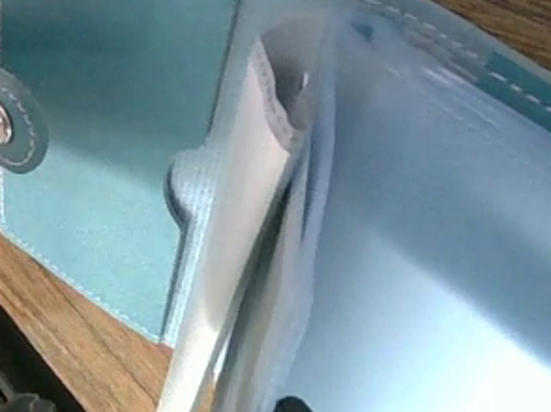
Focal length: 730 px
Question: Note to self: check how much farther the spot at (197, 197) is from the camera than the spot at (216, 323). Give it in m.
Answer: 0.049

Question: How far away from the viewer does the spot at (124, 176) sit in m?
Answer: 0.156

Question: Tell me if the spot at (302, 0) is beyond 0.3 metres from the camera.
Answer: nope

